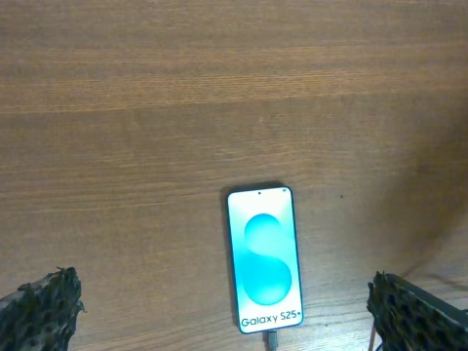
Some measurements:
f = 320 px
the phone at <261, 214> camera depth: 353 mm
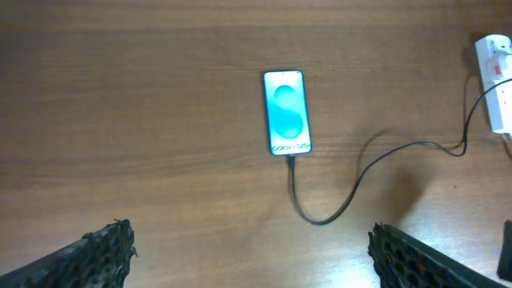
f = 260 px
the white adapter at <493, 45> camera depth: 538 mm
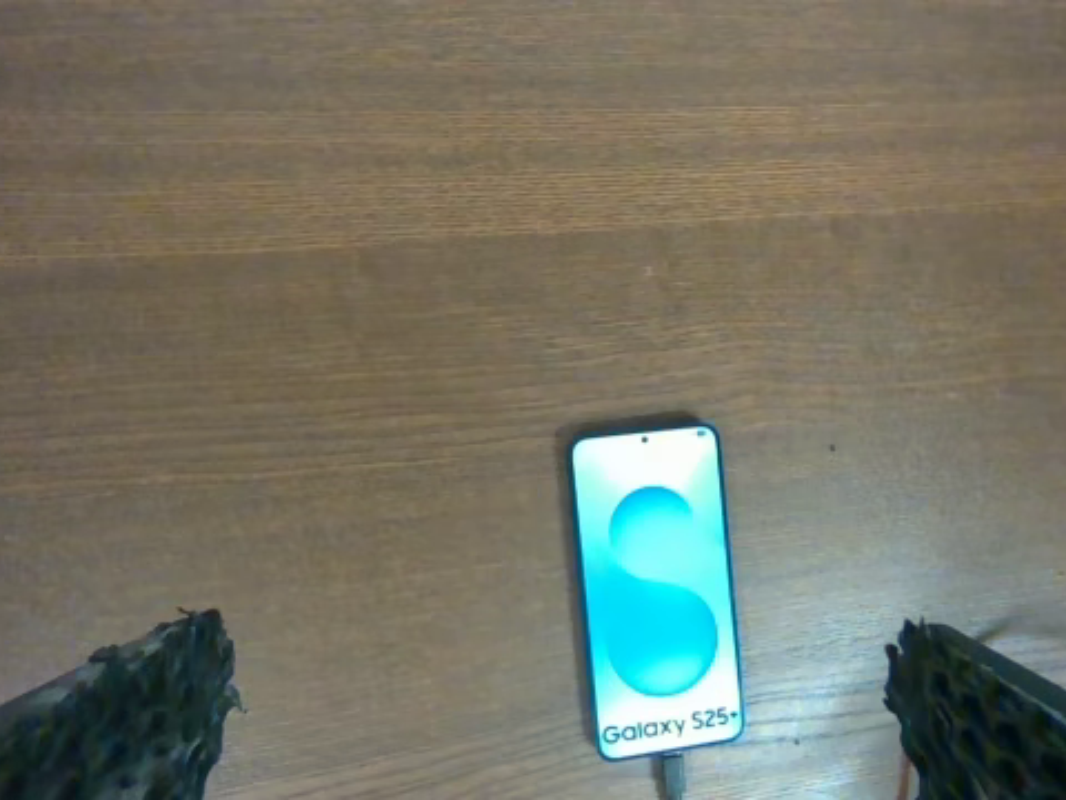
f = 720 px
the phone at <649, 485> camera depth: 352 mm
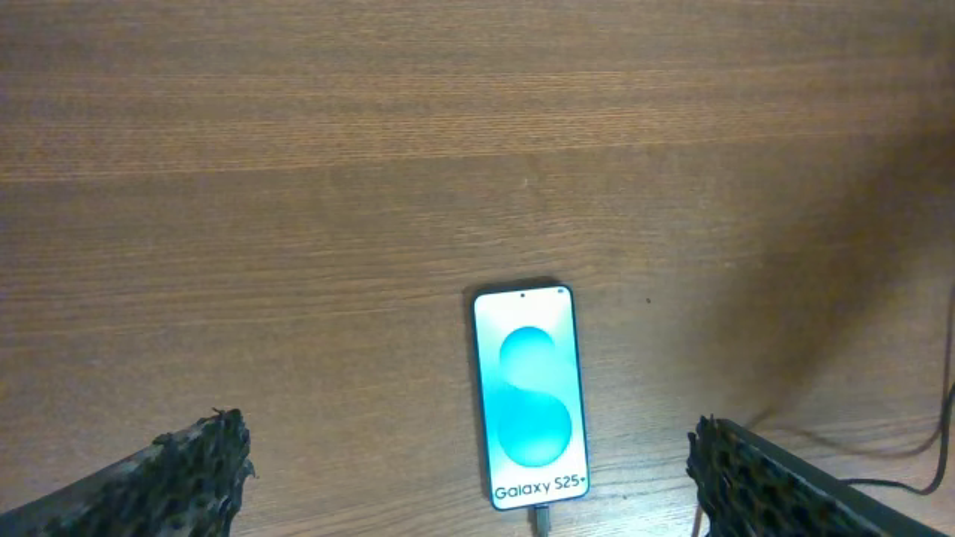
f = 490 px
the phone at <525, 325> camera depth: 352 mm
